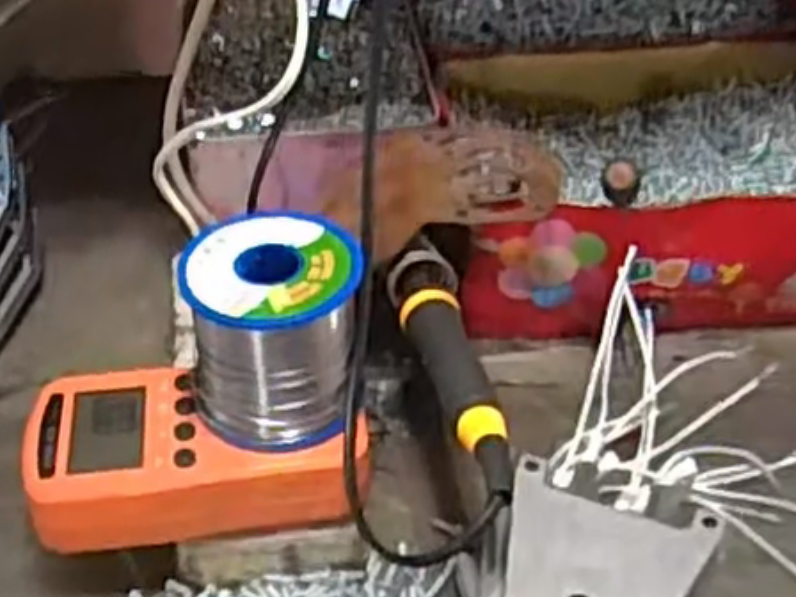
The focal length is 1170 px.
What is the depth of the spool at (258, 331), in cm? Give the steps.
Edges: (269, 211), (269, 450)
Real span: about 9.0 cm
Apparent span = 450 - 211 = 239 px
Distance = focal length * real span / apparent span = 1170 * 9.0 / 239 = 44.1 cm
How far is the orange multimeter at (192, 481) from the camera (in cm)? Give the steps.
Edges: (19, 470), (342, 436)
Real span: about 12.6 cm
Apparent span = sqrt((342 - 19)^2 + (470 - 436)^2) = 325 px
Distance = focal length * real span / apparent span = 1170 * 12.6 / 325 = 45.4 cm
